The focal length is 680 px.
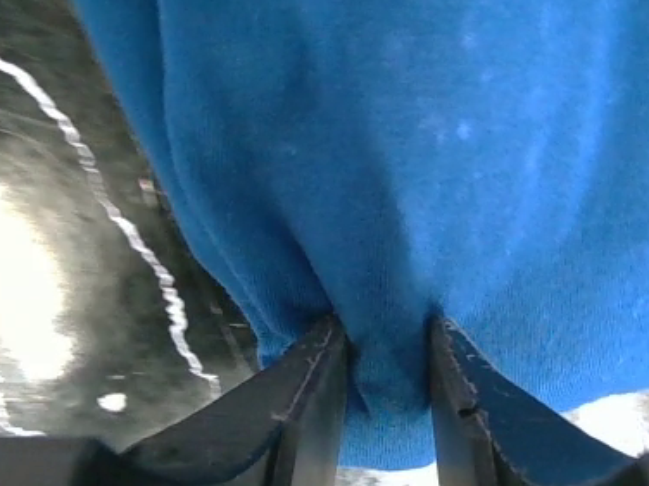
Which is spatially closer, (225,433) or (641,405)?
(225,433)

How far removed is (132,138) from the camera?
134mm

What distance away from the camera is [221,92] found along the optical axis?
129 millimetres

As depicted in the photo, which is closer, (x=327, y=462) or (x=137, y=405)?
(x=327, y=462)

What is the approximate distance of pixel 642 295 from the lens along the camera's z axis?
155 mm

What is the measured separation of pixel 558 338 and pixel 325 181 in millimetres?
67

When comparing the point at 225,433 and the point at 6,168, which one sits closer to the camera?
the point at 225,433

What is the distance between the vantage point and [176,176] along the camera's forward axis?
133mm

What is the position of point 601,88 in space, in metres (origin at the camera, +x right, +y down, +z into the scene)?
(0.062, -0.035, 0.145)

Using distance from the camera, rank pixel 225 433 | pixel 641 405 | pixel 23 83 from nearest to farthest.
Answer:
pixel 225 433, pixel 23 83, pixel 641 405

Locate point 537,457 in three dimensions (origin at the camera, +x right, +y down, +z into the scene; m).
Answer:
(0.024, 0.024, 0.073)

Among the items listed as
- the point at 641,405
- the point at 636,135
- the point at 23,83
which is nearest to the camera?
the point at 23,83

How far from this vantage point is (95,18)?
0.409 feet

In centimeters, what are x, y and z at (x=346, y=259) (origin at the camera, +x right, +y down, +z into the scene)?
(0.5, 0.3, 13.9)

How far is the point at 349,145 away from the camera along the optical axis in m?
0.134

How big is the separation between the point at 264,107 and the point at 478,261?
0.184ft

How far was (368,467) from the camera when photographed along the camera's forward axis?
0.511ft

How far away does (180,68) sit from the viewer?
0.416 ft

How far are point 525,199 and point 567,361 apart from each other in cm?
4.1

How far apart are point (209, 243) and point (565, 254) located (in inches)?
3.13

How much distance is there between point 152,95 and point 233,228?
2.9cm

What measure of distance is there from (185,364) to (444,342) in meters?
0.058

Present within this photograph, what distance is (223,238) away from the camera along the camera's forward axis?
13.5 cm
